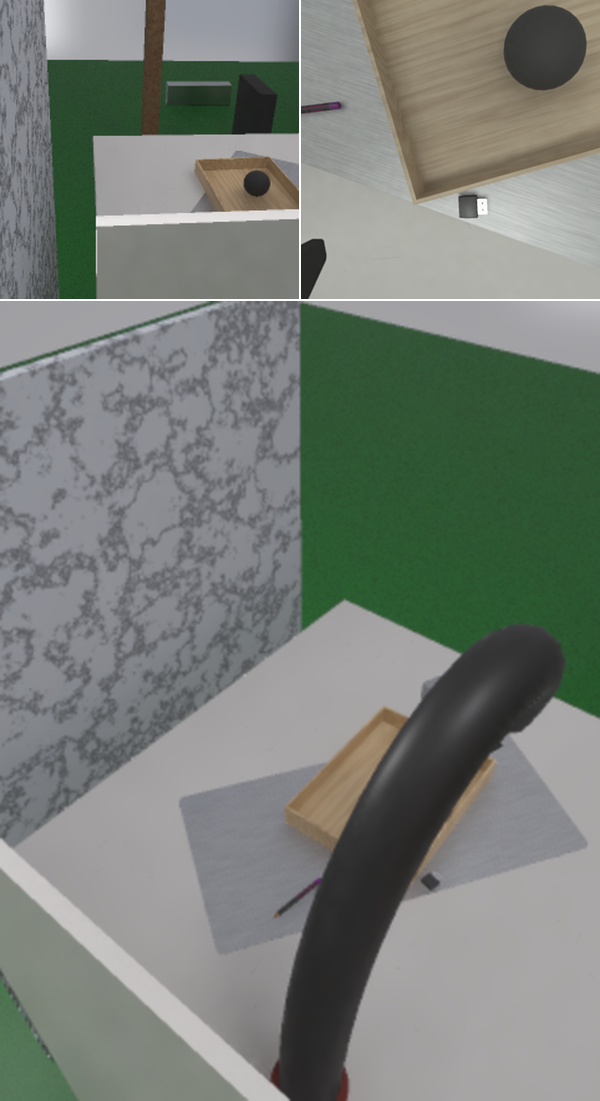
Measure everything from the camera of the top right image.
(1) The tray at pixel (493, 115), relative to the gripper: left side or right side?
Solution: right
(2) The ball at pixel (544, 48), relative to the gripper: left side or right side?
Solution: right
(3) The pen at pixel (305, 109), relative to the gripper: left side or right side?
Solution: left
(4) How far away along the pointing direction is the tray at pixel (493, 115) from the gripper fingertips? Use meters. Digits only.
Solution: 0.199
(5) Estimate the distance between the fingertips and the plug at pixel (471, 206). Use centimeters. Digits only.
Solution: 19.0
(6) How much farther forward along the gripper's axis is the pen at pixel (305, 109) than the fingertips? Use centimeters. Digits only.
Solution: 20.6
